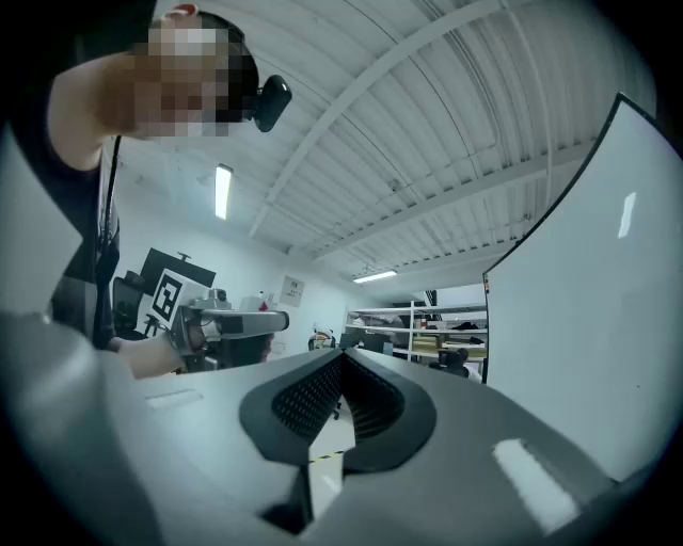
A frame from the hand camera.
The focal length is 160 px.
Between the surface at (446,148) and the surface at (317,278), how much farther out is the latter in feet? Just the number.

8

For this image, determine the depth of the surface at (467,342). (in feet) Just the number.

7

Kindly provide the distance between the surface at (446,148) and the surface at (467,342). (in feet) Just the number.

9

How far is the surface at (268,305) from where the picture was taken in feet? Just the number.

8

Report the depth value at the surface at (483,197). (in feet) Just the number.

5

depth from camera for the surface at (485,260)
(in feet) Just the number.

9

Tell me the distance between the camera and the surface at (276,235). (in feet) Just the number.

11

